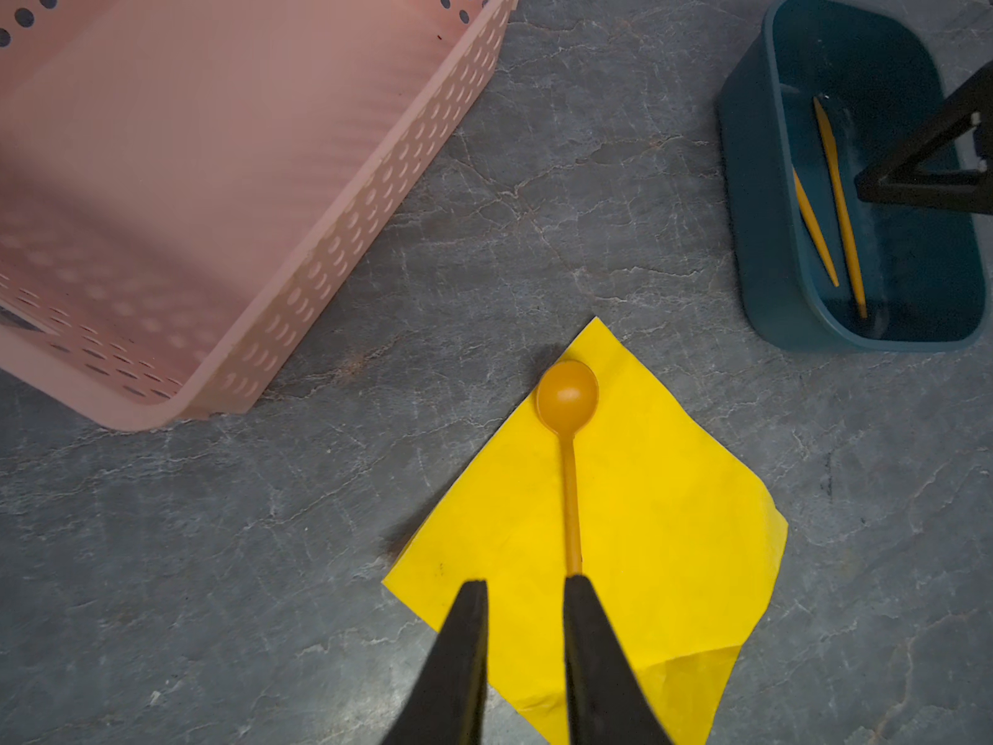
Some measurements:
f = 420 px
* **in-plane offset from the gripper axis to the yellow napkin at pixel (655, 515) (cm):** 9 right, 12 down
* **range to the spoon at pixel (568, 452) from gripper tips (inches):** 7
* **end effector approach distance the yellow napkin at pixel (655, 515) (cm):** 14
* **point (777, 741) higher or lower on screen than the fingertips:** lower
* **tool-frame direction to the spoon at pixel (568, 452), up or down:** down
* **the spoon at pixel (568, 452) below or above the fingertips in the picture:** above
